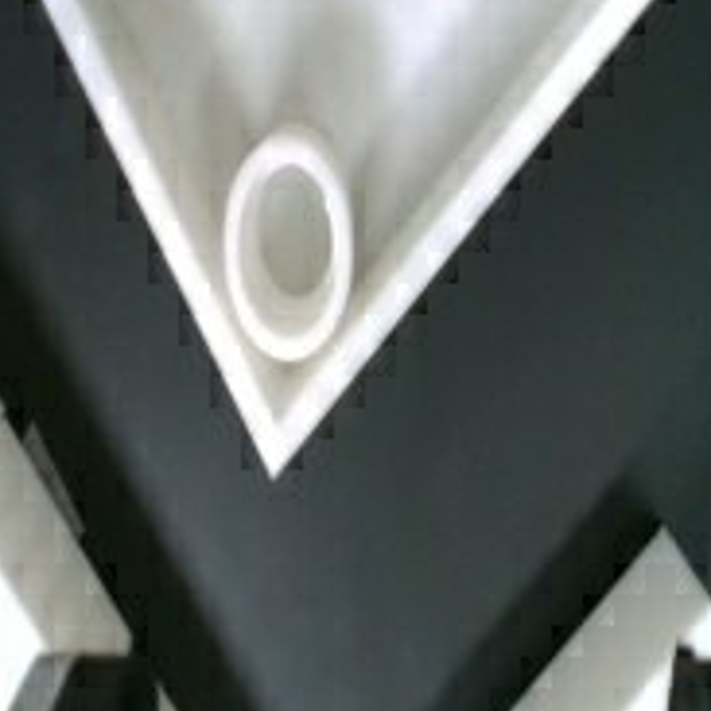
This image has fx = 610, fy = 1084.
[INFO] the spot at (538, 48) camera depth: 17.5 cm
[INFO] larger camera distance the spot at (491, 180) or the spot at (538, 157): the spot at (538, 157)
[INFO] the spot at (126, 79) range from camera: 15.8 cm
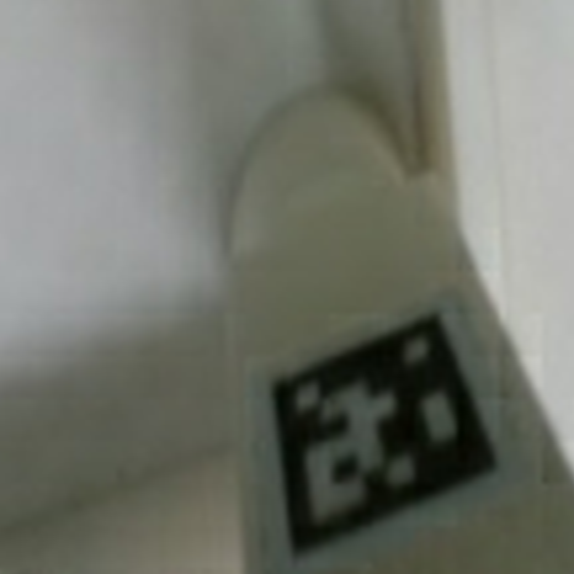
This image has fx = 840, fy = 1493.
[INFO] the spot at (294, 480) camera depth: 9.4 cm
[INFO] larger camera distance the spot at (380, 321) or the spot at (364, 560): the spot at (380, 321)
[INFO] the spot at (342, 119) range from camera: 14.2 cm
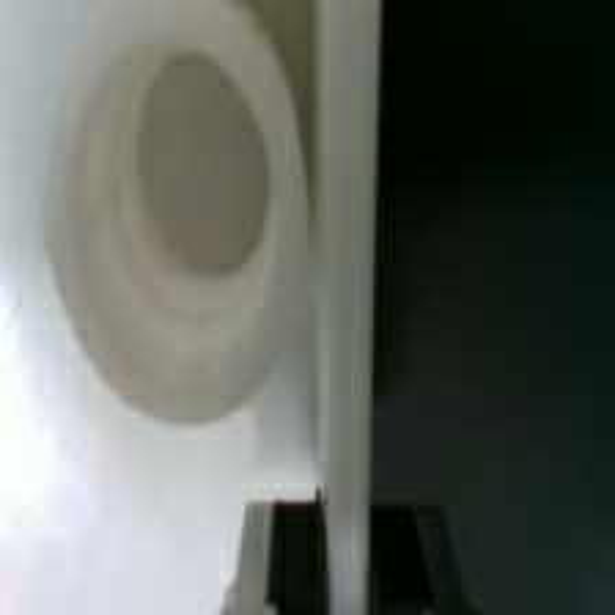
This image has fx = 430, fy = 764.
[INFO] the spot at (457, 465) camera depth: 11.2 cm
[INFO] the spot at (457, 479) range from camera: 11.3 cm
